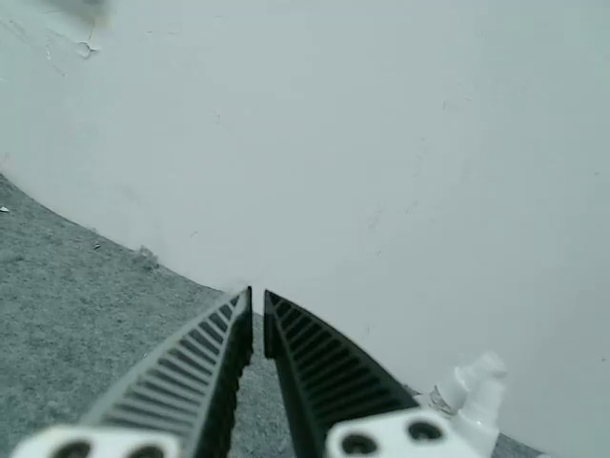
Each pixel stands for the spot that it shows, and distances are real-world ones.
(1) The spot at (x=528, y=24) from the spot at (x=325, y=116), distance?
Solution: 17.7 centimeters
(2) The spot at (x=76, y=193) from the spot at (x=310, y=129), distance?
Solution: 24.9 centimeters
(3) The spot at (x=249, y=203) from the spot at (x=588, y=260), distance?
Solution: 32.2 centimeters
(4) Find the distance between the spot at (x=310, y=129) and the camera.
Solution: 39.6 centimeters
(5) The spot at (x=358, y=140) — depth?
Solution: 39.4 centimeters
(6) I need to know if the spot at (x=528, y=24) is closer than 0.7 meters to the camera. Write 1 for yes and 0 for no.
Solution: 1
